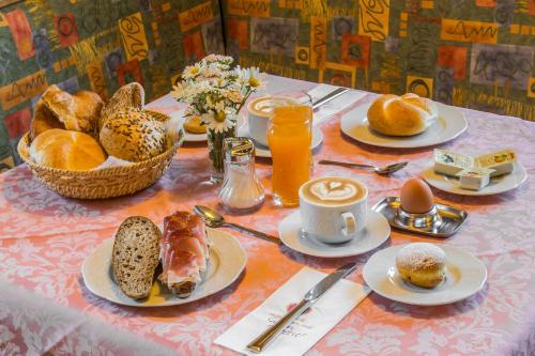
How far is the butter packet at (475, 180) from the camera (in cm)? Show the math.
Edges: (457, 175), (491, 175)
Actual size parallel to the image plane ~ 6.1 cm
Size in the image = 491 - 457 = 34 px
Focal length ~ 750 px
Distance = focal length * actual size / size in the image = 750 * 6.1 / 34 = 134.6 cm
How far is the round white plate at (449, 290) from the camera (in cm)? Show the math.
Edges: (361, 273), (487, 276)
Actual size parallel to the image plane ~ 18.2 cm
Size in the image = sqrt((487 - 361)**2 + (276 - 273)**2) = 126 px
Distance = focal length * actual size / size in the image = 750 * 18.2 / 126 = 108.3 cm
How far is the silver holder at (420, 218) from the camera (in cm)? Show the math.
Edges: (393, 218), (441, 218)
Actual size parallel to the image plane ~ 8.2 cm
Size in the image = 441 - 393 = 48 px
Distance = focal length * actual size / size in the image = 750 * 8.2 / 48 = 128.1 cm
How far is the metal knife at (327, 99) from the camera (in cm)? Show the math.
Edges: (312, 108), (346, 87)
Actual size parallel to the image plane ~ 9.7 cm
Size in the image = sqrt((346 - 312)**2 + (108 - 87)**2) = 40 px
Distance = focal length * actual size / size in the image = 750 * 9.7 / 40 = 181.9 cm
